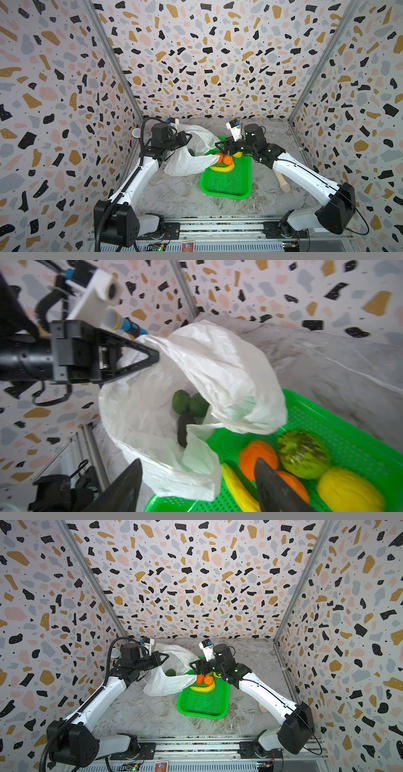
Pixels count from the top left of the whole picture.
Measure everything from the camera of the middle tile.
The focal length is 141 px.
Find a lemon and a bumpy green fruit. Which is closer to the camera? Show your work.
Lemon: at (349, 489), depth ≈ 19.8 cm
Bumpy green fruit: at (302, 454), depth ≈ 23.0 cm
Comparison: 19.8 < 23.0
Closer: lemon
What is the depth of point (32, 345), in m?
0.17
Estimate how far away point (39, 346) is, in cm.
17.5
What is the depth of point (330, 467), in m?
0.23
